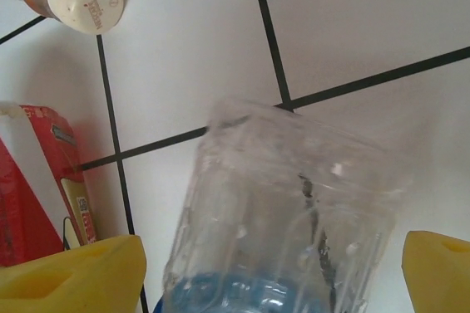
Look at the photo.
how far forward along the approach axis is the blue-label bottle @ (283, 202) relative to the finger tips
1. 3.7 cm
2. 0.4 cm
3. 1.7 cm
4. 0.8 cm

1.

